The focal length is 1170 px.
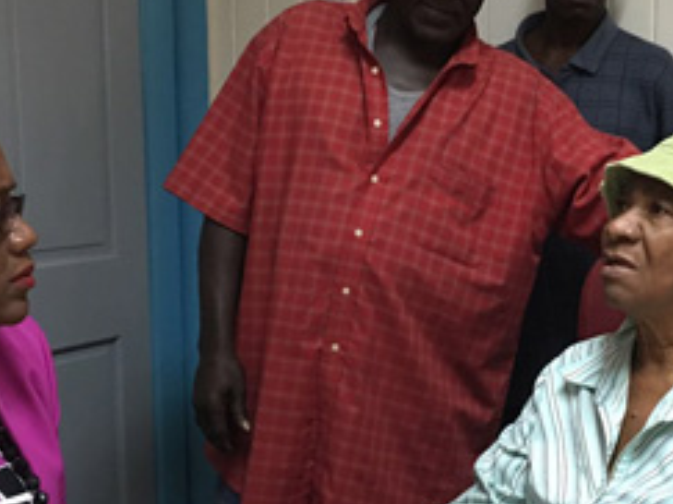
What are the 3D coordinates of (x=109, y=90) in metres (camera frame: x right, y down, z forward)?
(-0.52, -0.38, 2.80)

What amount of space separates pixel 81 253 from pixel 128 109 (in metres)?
0.37

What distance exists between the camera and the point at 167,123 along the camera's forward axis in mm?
2943

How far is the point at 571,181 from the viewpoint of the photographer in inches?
76.9

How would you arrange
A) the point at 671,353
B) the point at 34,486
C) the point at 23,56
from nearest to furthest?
the point at 34,486 → the point at 671,353 → the point at 23,56

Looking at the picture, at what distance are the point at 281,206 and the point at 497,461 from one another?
0.65 meters

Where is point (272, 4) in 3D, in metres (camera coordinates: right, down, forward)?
(-0.15, -0.61, 2.91)

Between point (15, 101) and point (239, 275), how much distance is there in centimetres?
74

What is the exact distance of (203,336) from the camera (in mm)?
2147

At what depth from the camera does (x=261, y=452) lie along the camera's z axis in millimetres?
2071

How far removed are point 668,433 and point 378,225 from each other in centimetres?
69

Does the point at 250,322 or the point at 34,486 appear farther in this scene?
the point at 250,322

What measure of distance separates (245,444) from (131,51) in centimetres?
114

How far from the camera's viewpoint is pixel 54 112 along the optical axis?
267 cm

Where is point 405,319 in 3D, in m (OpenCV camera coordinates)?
(0.12, 0.12, 2.01)

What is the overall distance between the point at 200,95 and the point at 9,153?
56 centimetres

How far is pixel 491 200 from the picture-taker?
202cm

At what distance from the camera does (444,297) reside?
2000 mm

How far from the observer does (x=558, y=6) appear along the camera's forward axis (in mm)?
2282

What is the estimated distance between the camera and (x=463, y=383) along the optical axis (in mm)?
2066

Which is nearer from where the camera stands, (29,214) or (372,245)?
(372,245)

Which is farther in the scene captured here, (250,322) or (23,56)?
(23,56)

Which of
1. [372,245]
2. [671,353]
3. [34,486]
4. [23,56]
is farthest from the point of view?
[23,56]
